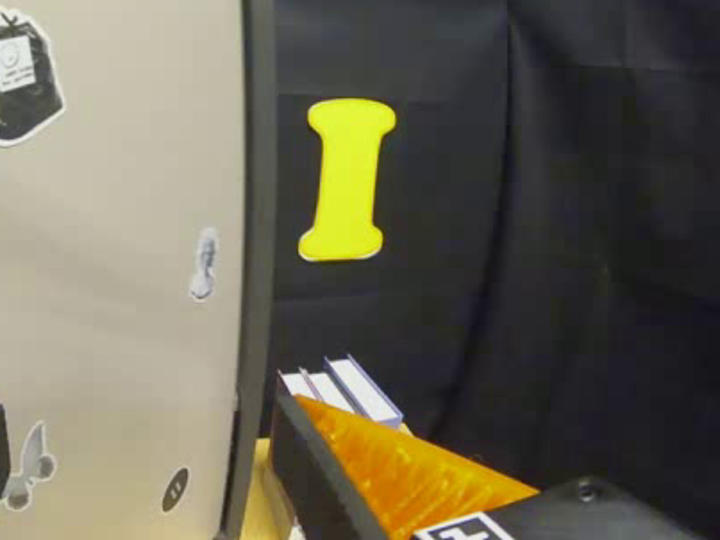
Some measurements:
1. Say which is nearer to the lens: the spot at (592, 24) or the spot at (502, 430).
the spot at (592, 24)
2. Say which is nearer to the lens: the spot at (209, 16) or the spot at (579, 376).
the spot at (209, 16)
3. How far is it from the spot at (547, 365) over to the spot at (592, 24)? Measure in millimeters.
700 mm
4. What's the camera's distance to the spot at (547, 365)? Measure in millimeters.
1106 mm
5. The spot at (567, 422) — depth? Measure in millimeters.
1073 mm
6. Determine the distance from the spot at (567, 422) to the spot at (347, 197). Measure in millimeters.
666 mm
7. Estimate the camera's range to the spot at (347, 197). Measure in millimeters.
988 mm
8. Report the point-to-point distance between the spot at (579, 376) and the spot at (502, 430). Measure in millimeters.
230 mm
